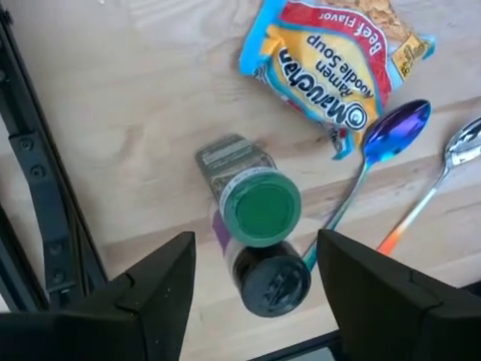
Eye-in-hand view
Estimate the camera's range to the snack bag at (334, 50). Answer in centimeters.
21.6 cm
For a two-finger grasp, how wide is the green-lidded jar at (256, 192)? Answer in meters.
0.038 m
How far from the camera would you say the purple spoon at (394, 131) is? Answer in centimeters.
27.3 cm
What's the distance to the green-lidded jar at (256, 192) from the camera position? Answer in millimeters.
175 mm
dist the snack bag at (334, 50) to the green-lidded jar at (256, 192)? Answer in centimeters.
11.7 cm
